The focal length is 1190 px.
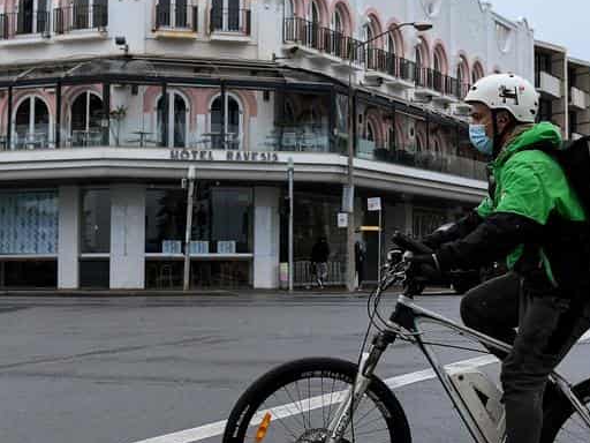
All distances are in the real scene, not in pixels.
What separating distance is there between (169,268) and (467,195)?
48.1ft

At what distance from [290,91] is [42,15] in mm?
8828

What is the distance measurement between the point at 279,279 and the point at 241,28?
332 inches

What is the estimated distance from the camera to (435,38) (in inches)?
2009

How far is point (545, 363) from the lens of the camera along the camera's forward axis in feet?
13.8

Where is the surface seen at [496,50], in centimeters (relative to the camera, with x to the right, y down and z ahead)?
(976, -836, 5726)

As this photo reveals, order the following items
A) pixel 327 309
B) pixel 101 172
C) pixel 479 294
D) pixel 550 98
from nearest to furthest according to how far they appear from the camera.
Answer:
pixel 479 294 → pixel 327 309 → pixel 101 172 → pixel 550 98

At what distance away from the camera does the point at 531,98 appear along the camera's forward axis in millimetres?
4404

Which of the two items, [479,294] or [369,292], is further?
[369,292]

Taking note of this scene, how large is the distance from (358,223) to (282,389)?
127 ft

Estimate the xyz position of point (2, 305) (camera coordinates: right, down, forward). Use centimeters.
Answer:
(-591, 170, 2549)

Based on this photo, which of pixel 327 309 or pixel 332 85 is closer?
pixel 327 309

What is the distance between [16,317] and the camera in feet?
65.3

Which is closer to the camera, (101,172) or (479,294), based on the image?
(479,294)

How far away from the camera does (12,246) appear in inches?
1599

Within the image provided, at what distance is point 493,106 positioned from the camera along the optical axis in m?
4.40

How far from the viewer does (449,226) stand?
14.4ft

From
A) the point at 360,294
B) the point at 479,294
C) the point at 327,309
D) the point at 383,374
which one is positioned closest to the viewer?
the point at 479,294

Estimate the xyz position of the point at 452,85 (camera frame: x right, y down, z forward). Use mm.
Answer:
(6910, -5979, 52059)

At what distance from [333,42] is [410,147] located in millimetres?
5635

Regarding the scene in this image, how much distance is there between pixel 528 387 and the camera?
4.19 metres

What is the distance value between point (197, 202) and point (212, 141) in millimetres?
2150

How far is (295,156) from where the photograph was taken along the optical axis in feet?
127
